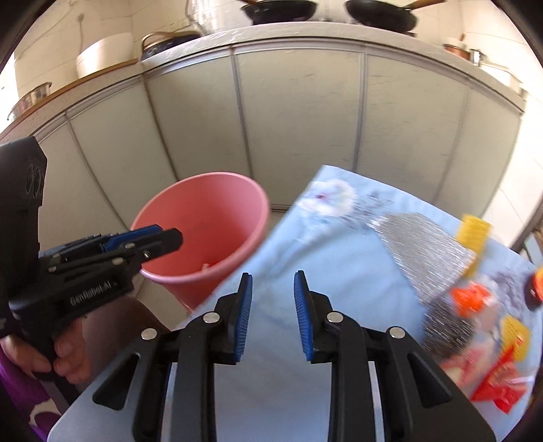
The z-distance from the camera to the surface at (122,146) is 552 millimetres.
The surface at (317,91) appears at a camera distance of 536 millimetres.
The surface at (122,146) and the surface at (162,125) sit about 215 millimetres from each other.
Relative to the camera, the surface at (162,125) sits at a depth of 708 millimetres.
The estimated depth of the surface at (292,350) from the camera is 167 millimetres.
In the comparison between the surface at (314,227) and the surface at (161,342), the closer to the camera is the surface at (161,342).
